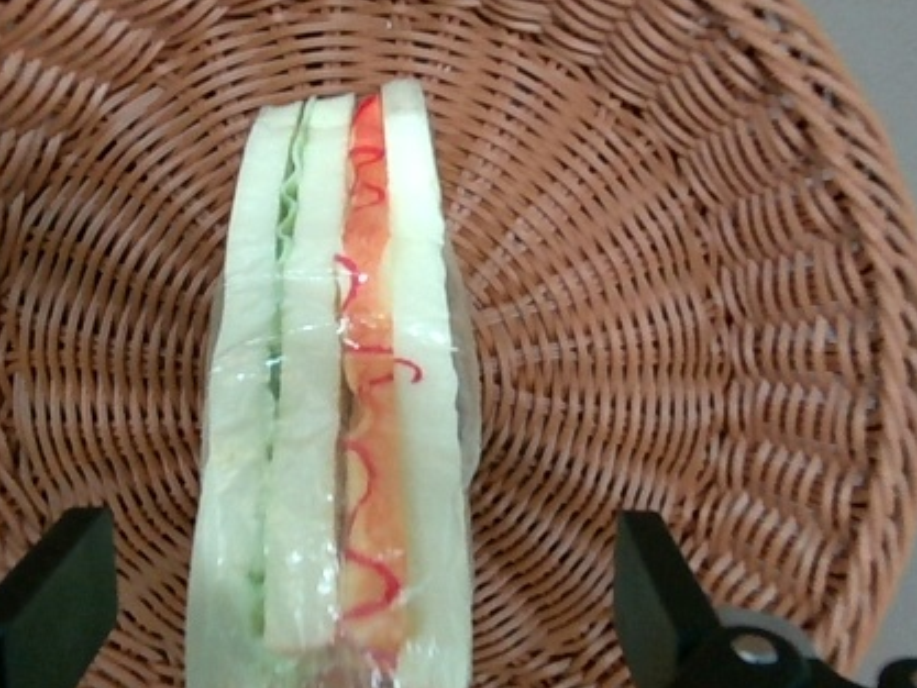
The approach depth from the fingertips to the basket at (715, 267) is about 10 centimeters.
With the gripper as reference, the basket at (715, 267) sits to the right.
